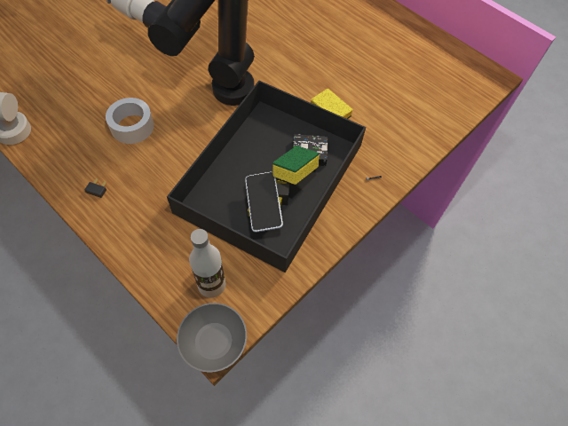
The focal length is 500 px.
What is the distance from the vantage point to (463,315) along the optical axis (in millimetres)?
1996

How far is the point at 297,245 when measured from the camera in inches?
42.45

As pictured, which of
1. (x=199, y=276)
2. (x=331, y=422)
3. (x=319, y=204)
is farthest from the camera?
(x=331, y=422)

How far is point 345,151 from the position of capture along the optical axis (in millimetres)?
1256

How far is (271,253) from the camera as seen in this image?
104.6 centimetres

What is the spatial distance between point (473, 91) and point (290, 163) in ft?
2.014

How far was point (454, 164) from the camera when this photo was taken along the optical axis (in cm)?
182.6

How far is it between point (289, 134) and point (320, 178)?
0.154 meters

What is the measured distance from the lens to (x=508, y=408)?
182.8cm

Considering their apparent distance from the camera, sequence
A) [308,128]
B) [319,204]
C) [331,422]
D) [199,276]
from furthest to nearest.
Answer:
[331,422], [308,128], [319,204], [199,276]

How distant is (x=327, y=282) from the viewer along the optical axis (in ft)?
6.716

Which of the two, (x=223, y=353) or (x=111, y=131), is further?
(x=111, y=131)

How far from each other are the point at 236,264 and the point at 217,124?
0.396 meters

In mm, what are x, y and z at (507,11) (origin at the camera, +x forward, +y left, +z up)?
(1324, -593, 534)

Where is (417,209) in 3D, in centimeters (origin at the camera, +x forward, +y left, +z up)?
(217.4, -58.2, 1.7)

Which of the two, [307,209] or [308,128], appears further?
[308,128]

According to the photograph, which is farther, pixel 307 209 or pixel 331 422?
pixel 331 422

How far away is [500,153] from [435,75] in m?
1.178

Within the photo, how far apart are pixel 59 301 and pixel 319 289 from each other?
3.398ft

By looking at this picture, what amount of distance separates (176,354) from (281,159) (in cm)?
108.3

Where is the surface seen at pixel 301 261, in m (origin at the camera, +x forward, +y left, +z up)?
(1.108, -0.038, -0.108)

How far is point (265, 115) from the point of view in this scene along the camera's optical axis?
4.281ft

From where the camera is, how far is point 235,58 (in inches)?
47.42
